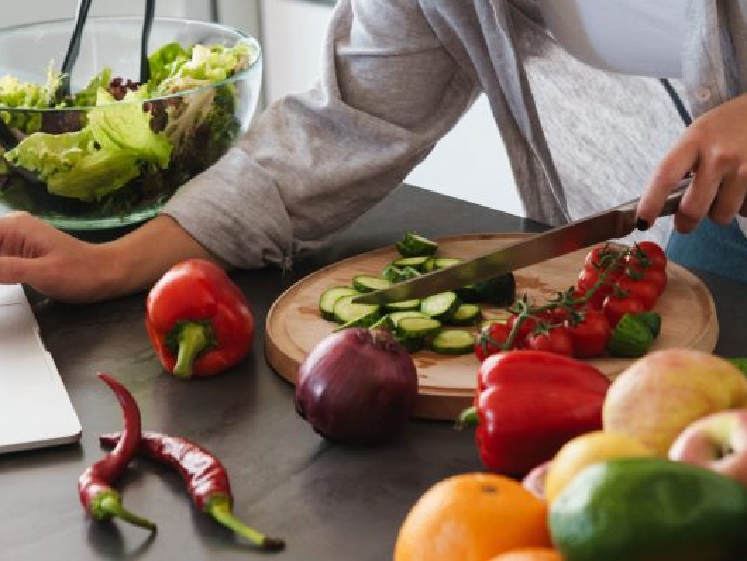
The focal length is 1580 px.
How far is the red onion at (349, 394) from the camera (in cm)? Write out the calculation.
Edges: (294, 386), (419, 386)
True size ≈ 8.6 cm
Size in the image = 419 − 294 = 125 px
Depth = focal length × true size / size in the image = 1580 × 8.6 / 125 = 108.7 cm
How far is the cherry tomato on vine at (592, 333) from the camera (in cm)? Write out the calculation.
Edges: (589, 306), (589, 360)
True size ≈ 3.9 cm
Size in the image = 360 − 306 = 54 px
Depth = focal length × true size / size in the image = 1580 × 3.9 / 54 = 114.1 cm
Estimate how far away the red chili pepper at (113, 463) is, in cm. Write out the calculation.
Edges: (99, 374), (120, 522)
True size ≈ 10.0 cm
Size in the image = √((120 − 99)² + (522 − 374)²) = 149 px
Depth = focal length × true size / size in the image = 1580 × 10.0 / 149 = 106.0 cm
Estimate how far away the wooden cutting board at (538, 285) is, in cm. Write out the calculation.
Edges: (265, 359), (704, 282)
True size ≈ 35.7 cm
Size in the image = √((704 − 265)² + (359 − 282)²) = 446 px
Depth = focal length × true size / size in the image = 1580 × 35.7 / 446 = 126.5 cm
